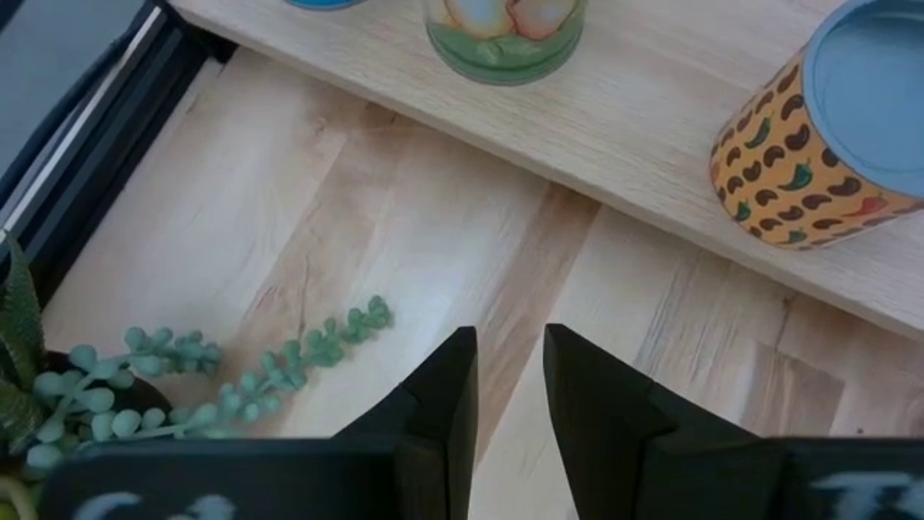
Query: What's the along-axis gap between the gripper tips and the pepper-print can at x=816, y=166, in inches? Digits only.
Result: 1.4
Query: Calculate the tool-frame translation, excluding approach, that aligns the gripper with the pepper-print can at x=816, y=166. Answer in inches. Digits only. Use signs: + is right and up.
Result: [3.5, 1.4]
